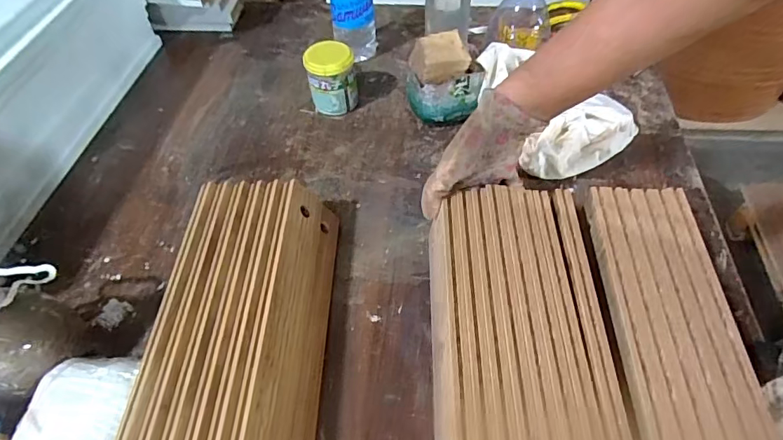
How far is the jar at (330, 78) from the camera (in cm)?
61.3
